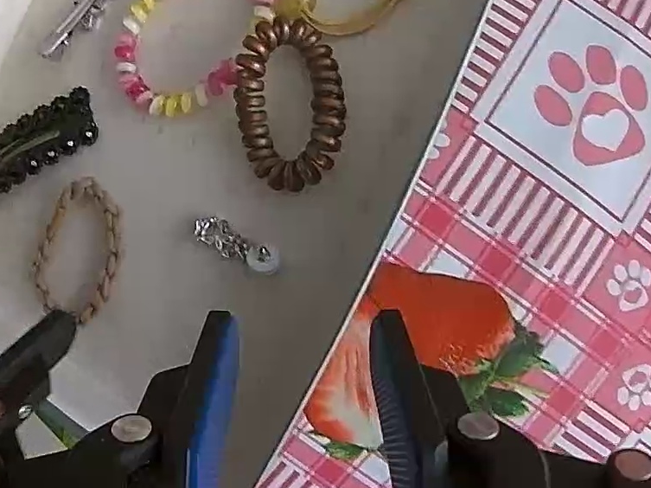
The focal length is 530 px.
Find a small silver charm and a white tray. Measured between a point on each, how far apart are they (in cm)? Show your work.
Small silver charm: pixel (211, 230), depth: about 19.9 cm
White tray: pixel (173, 171), depth: about 20.5 cm
Offset across the image: about 2.8 cm
Depth offset = 20.5 - 19.9 = 0.6 cm
Straight-line distance = sqrt(offset across the image^2 + depth offset^2) = sqrt(2.8^2 + 0.6^2) = 2.9 cm
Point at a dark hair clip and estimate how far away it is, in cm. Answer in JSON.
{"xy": [62, 125], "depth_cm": 21.5}
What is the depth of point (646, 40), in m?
0.169
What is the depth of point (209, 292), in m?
0.199
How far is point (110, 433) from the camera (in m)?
0.078
